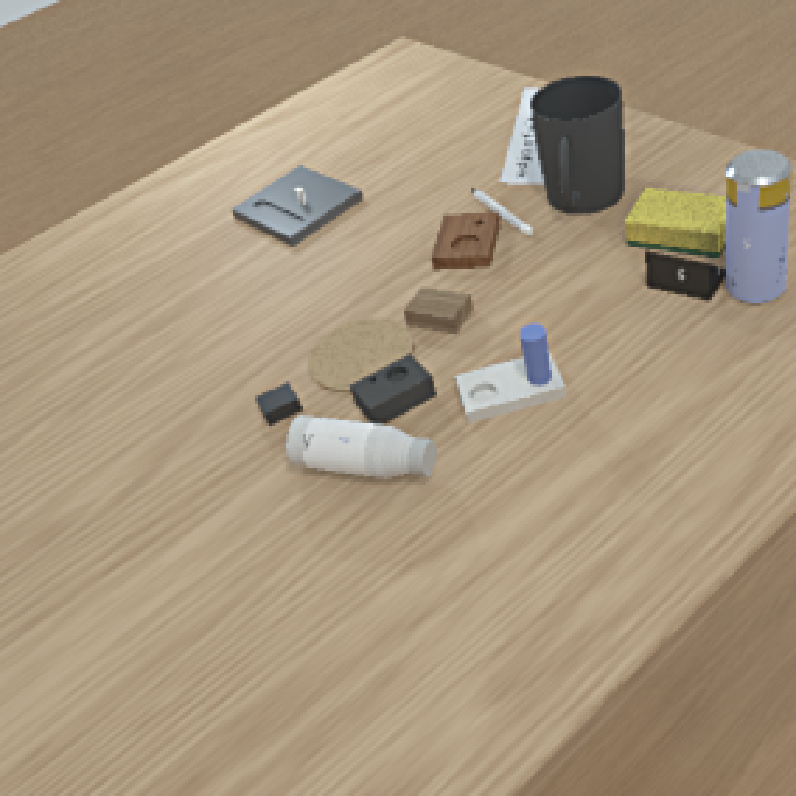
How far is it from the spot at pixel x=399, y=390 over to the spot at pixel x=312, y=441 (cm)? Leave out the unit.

9.4

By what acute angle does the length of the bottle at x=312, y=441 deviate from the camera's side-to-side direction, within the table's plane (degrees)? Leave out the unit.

21

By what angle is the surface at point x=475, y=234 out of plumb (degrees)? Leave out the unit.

84

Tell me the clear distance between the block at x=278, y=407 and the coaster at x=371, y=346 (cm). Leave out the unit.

2.4

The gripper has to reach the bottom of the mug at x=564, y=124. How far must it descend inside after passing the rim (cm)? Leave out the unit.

11.2

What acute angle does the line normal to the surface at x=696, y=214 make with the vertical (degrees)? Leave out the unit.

1

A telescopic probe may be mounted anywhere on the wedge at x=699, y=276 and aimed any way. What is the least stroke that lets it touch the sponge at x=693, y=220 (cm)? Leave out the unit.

0.9

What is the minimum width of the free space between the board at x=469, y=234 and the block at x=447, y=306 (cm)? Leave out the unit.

5.3

